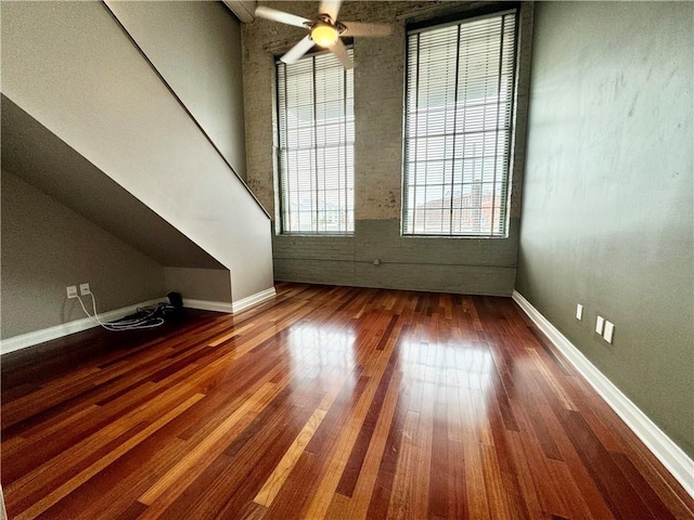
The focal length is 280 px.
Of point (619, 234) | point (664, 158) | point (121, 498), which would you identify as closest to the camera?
point (121, 498)

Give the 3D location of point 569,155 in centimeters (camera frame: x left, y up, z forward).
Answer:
(-188, 88, 237)

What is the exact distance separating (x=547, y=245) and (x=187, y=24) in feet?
17.9

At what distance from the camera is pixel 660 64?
4.66 ft

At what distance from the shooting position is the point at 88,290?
9.07 ft

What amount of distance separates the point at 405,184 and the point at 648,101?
2.94m

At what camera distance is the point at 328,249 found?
4.76 meters

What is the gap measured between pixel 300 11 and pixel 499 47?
3.09 meters

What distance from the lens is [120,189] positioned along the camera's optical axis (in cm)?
201

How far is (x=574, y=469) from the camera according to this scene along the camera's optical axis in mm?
1187

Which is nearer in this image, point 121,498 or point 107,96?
point 121,498

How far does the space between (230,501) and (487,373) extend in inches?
66.8

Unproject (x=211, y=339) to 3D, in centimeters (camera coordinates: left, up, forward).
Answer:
(122, -72, 254)

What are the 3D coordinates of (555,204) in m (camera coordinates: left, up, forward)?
(-1.95, 0.52, 2.62)

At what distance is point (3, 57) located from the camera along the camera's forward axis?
136 centimetres

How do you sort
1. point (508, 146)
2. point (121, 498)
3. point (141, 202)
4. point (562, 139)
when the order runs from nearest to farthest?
point (121, 498)
point (141, 202)
point (562, 139)
point (508, 146)

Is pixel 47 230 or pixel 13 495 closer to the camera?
pixel 13 495

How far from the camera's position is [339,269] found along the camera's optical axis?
474 cm

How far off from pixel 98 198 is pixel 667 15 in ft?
12.2

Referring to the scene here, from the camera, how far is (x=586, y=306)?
2.01m

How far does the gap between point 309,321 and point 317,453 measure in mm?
1782

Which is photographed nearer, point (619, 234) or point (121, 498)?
point (121, 498)

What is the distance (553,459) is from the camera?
48.7 inches
